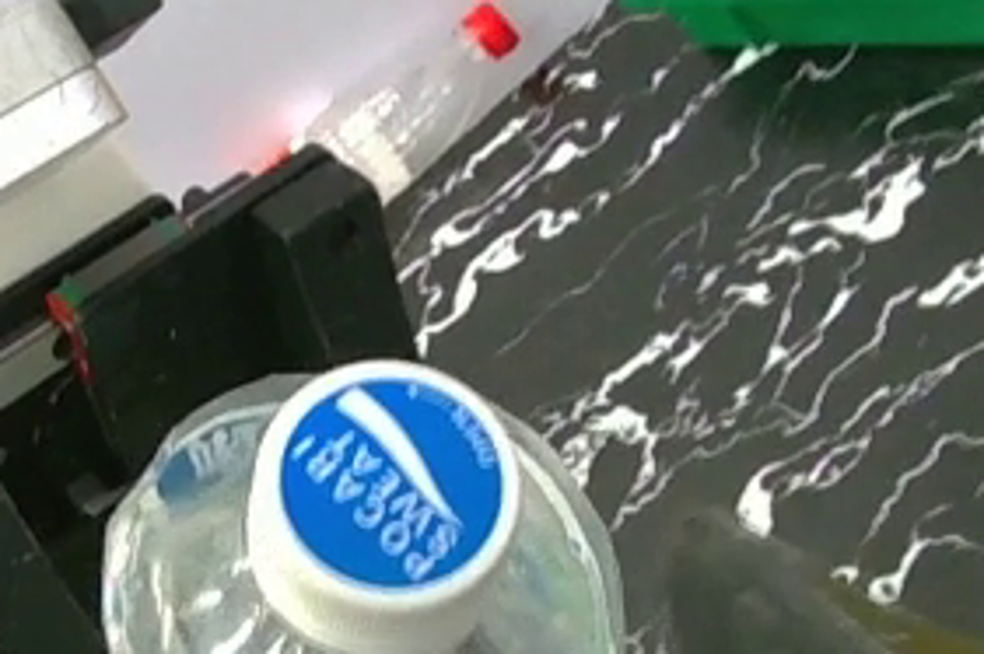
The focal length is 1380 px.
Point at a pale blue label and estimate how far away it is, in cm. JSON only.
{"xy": [393, 473], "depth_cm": 15.3}
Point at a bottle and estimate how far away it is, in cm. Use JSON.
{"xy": [362, 596], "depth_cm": 14.8}
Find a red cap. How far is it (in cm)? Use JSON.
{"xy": [488, 26], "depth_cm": 75.6}
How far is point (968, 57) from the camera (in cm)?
57.1
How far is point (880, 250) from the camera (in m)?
0.56
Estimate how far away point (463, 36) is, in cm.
77.4
